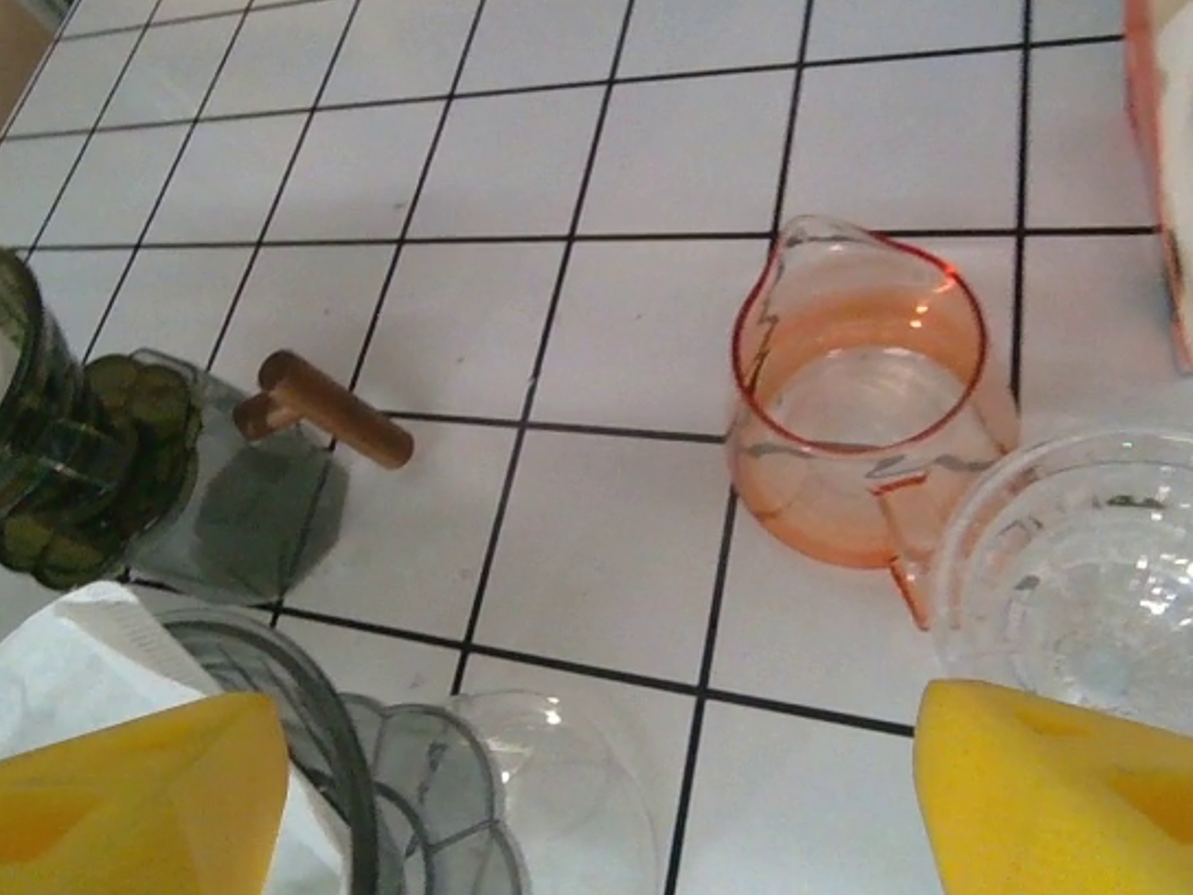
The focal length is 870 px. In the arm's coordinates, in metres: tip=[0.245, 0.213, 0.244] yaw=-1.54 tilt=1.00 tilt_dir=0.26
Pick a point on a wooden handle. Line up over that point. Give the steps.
Wooden handle: at (297, 389)
Going straight down, the gripper lands at: (831, 833)
Gap right in the image ≈ -0.164 m
Gap up in the image ≈ 0.153 m
Image right, in the arm's axes = (cos(yaw), sin(yaw)) = (cos(-1.54), sin(-1.54)) = (0.031, -1.000)
Image up, in the arm's axes = (-sin(yaw), cos(yaw)) = (1.000, 0.031)
Move = gap right × image right + gap up × image up = -0.164 × (0.031, -1.000) + 0.153 × (1.000, 0.031) = (0.148, 0.169) m
Goal = tip + move = (0.245, 0.213) + (0.148, 0.169) = (0.393, 0.382) m
Length of the move = √(0.148² + 0.169²) = 0.225 m
Already lined up (within 0.02 m)? 0.225 ≥ 0.02, so no
